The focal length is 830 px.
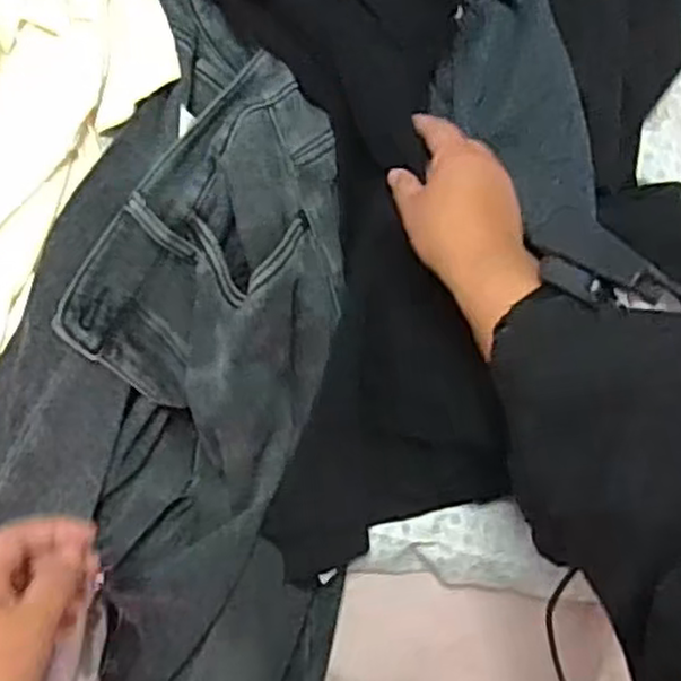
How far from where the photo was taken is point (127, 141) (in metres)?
0.592

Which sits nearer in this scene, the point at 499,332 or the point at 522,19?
the point at 499,332

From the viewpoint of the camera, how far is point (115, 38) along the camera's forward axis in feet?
1.953

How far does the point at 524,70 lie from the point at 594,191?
10.5 centimetres

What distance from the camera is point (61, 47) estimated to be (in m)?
0.608

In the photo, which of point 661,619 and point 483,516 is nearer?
point 661,619

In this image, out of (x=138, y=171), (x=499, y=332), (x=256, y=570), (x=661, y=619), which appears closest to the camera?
(x=661, y=619)

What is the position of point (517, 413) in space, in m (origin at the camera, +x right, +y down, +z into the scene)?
(0.094, 0.037, 0.453)

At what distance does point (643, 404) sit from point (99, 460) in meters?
0.385

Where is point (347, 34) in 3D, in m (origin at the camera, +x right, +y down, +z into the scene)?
(0.005, -0.221, 0.578)

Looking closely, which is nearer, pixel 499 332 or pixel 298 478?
pixel 499 332

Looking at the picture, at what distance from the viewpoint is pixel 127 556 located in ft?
2.064

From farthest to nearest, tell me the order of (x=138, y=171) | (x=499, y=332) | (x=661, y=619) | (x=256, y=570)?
(x=256, y=570), (x=138, y=171), (x=499, y=332), (x=661, y=619)

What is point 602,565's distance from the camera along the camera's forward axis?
1.303 feet

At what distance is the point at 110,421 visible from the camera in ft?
1.961

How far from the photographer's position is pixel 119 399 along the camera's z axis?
1.954 feet

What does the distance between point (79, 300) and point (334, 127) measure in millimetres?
219

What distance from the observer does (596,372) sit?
15.48 inches

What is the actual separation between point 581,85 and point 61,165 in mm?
394

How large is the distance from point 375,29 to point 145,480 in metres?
0.371

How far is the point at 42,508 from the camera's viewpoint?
61.6cm

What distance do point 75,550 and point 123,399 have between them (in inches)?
4.92

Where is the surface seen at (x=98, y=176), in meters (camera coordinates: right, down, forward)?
(-0.174, -0.118, 0.590)
